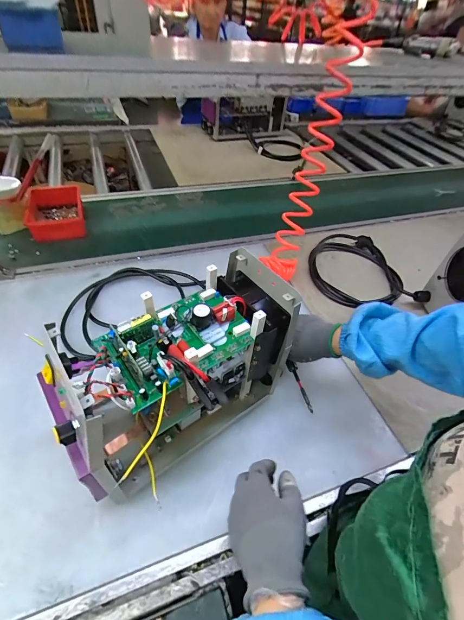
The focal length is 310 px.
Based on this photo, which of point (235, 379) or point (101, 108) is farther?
point (101, 108)

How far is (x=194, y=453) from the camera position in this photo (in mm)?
470

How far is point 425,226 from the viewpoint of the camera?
0.980 m

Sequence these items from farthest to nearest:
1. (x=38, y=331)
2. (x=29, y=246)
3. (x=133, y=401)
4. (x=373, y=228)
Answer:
(x=373, y=228), (x=29, y=246), (x=38, y=331), (x=133, y=401)

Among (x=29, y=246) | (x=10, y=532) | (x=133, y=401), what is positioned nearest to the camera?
(x=133, y=401)

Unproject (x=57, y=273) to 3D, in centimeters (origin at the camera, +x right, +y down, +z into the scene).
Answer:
(-41.8, -8.6, 74.9)

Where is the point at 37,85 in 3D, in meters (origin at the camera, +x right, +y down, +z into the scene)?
(-0.344, -0.396, 0.552)

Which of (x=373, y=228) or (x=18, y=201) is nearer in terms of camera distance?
(x=18, y=201)

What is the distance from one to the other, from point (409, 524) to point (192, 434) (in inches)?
13.04

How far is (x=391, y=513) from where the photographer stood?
0.254 meters

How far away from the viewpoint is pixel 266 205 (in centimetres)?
103.9

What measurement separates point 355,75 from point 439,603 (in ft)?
2.747

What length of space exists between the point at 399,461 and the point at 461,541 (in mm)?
365

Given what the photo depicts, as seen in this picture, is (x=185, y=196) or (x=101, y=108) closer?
(x=185, y=196)

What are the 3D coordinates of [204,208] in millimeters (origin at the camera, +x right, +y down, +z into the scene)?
(-90, -331, 1024)

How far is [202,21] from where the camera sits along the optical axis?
157.5 centimetres

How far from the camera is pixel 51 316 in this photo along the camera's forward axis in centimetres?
64.9

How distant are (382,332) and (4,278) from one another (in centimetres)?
78.4

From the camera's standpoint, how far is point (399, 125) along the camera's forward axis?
1.723 metres

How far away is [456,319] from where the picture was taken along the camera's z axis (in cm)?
36.1

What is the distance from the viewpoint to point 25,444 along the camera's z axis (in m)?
0.487

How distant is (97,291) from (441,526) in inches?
27.16

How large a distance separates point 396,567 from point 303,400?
365 millimetres
